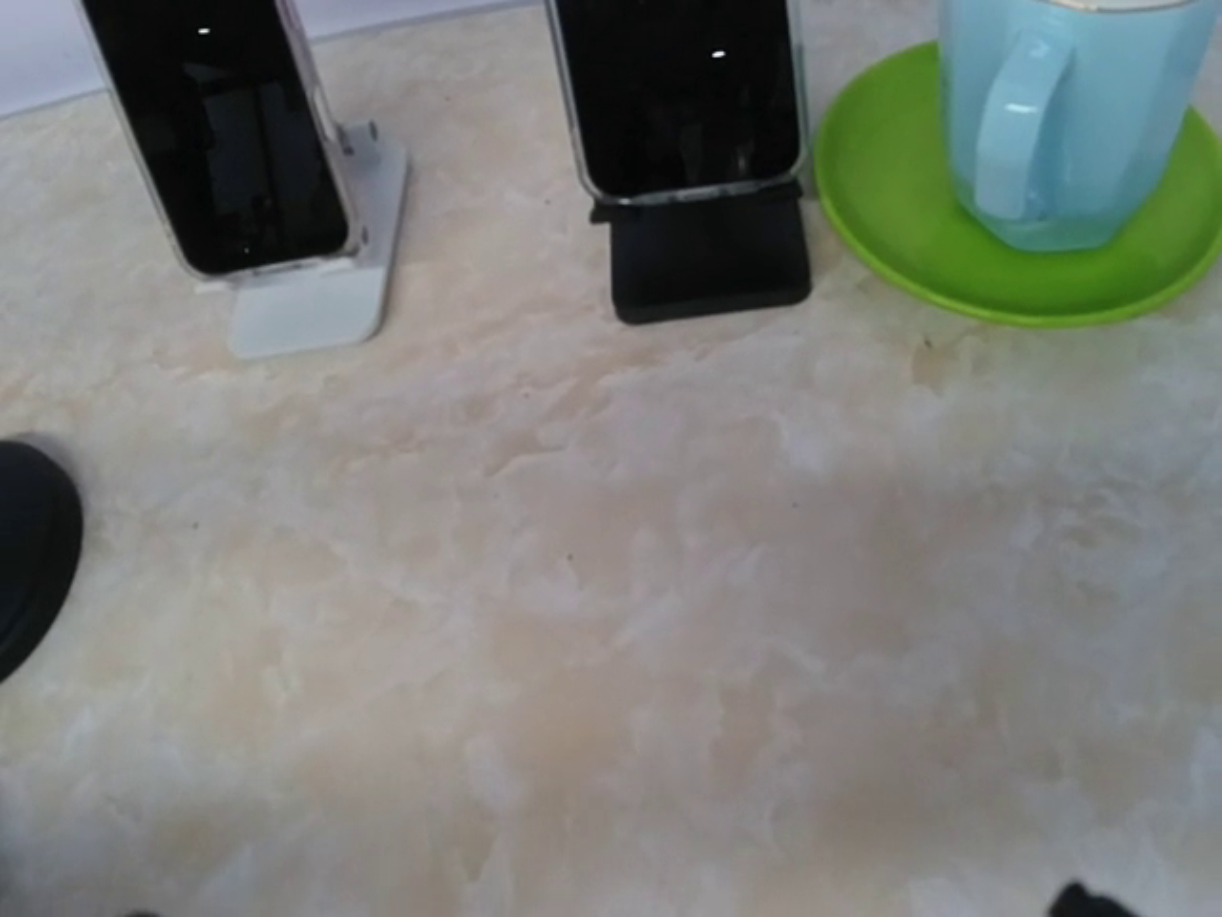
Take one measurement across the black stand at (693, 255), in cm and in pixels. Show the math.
True size ≈ 6.9 cm
Opposite edges: (613, 265), (805, 242)
Size in pixels = √((805 − 613)² + (265 − 242)²) = 193 px
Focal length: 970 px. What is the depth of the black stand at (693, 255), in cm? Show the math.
Distance from the camera = focal length × true size / size in pixels = 970 × 6.9 / 193 = 34.7 cm
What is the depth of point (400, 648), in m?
0.297
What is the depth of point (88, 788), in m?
0.293
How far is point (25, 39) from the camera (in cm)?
51.9
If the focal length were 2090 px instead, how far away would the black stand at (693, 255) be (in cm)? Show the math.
Distance from the camera = focal length × true size / size in pixels = 2090 × 6.9 / 193 = 74.7 cm
